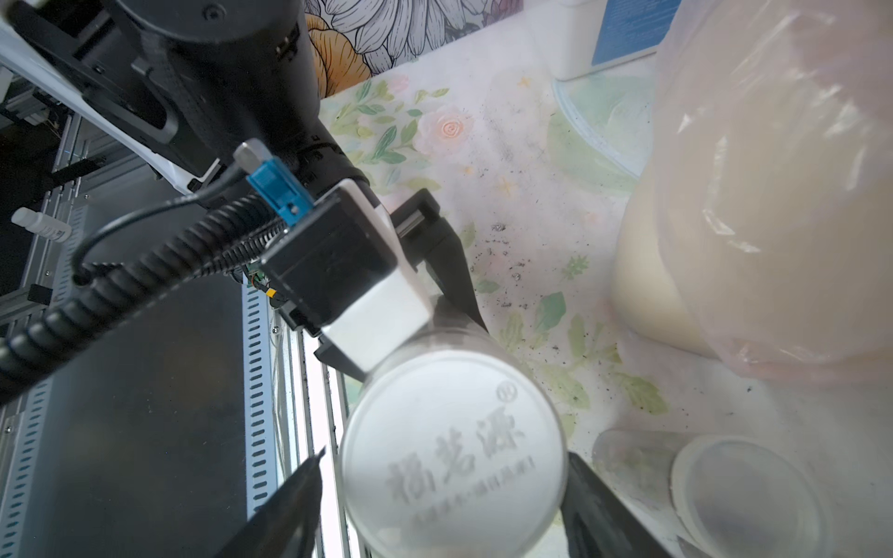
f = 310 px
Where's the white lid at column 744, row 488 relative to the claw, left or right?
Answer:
right
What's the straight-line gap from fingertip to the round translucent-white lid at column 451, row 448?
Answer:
19 millimeters
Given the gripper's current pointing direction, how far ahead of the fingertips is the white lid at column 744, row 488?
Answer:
30 millimeters
